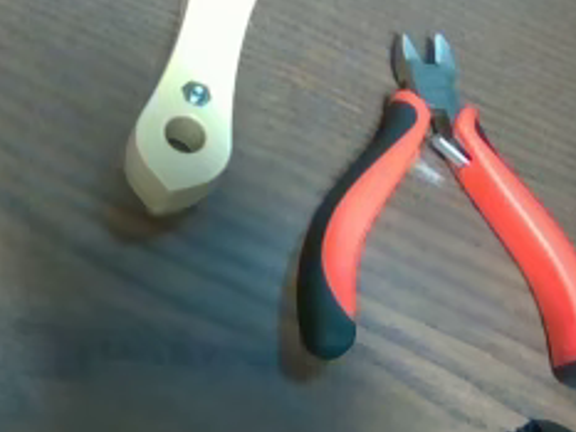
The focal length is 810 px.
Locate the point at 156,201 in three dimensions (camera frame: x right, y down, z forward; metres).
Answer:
(-0.032, -0.004, 0.196)

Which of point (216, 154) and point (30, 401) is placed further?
point (216, 154)

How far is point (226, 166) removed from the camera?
8.52 inches

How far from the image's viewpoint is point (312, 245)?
20.8 centimetres

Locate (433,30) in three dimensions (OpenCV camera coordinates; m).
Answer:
(0.044, -0.059, 0.265)

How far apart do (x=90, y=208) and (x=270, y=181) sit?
0.050 m

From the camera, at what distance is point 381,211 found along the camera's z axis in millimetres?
229

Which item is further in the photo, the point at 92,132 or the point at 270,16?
the point at 270,16

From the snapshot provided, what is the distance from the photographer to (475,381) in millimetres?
219

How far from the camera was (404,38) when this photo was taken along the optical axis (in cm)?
25.4

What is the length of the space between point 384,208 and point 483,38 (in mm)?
77

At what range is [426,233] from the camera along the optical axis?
0.232 metres

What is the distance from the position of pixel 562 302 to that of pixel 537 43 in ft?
0.302

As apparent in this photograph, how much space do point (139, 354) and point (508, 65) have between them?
15.3 cm

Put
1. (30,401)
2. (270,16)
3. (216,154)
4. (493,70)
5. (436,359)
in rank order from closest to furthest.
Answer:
(30,401) < (216,154) < (436,359) < (270,16) < (493,70)

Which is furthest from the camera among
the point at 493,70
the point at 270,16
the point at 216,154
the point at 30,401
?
the point at 493,70

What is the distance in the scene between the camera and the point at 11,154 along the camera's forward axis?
0.639 feet

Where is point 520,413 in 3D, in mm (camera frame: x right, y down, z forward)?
(56, 49, 220)

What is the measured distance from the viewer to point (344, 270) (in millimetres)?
202

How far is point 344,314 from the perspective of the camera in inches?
7.80

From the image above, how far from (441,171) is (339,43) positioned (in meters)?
0.048

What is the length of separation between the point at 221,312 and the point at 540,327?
0.290ft

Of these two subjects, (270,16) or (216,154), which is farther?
(270,16)
